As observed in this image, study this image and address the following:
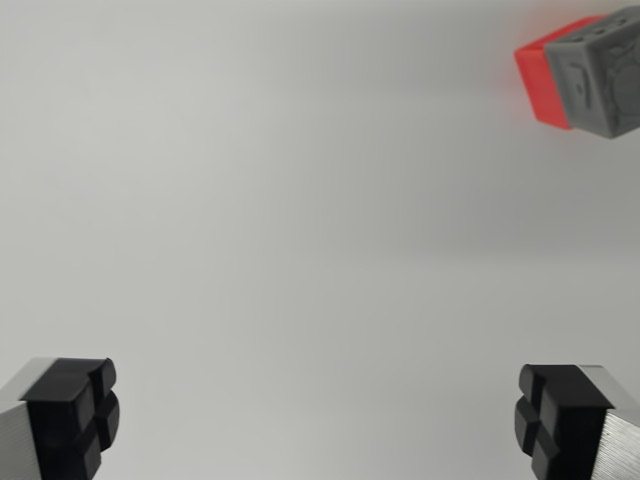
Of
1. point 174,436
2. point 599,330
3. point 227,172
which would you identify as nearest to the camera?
point 227,172

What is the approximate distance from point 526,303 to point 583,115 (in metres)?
0.185

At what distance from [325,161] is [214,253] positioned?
0.120 metres

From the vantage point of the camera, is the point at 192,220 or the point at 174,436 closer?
the point at 192,220

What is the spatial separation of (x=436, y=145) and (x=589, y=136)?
0.113 metres

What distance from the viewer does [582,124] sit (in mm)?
302

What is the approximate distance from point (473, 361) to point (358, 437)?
0.131m

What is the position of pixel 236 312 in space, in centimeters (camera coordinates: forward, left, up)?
(43.7, 7.8, -6.1)

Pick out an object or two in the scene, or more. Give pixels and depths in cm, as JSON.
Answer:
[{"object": "red cube", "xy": [540, 82], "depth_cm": 33.7}, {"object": "pale table", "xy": [300, 220], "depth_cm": 40.7}, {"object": "grey cube", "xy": [600, 80], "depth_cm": 26.9}]

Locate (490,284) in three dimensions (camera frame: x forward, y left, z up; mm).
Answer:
(425, -136, -36)

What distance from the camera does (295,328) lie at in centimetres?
44.2

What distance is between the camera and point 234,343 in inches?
17.62

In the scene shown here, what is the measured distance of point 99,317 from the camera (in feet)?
1.443

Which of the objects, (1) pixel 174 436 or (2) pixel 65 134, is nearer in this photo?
(2) pixel 65 134

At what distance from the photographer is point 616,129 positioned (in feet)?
0.908

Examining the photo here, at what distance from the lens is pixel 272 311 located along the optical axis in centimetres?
43.6

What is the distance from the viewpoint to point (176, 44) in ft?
1.191

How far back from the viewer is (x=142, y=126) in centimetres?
38.3
